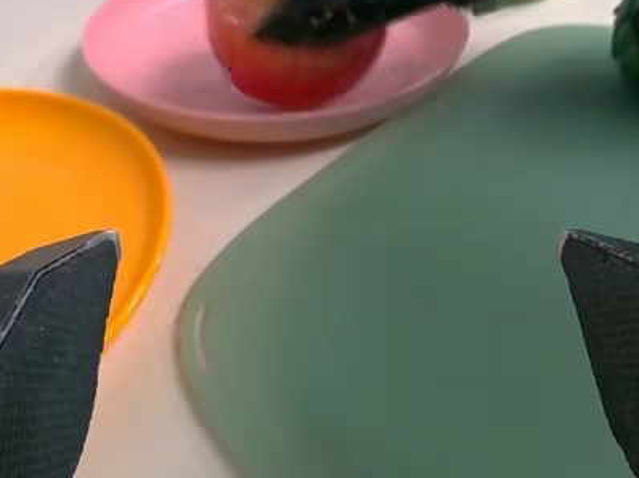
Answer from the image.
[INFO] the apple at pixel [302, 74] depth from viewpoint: 254 mm.
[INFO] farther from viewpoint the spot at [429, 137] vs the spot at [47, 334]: The spot at [429, 137].
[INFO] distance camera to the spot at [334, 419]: 178 mm.
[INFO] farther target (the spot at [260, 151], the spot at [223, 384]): The spot at [260, 151].
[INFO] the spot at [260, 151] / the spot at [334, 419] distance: 132 mm.
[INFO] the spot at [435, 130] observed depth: 277 mm.
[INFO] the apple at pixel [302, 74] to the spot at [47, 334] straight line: 198 mm.
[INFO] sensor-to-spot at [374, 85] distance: 296 mm.
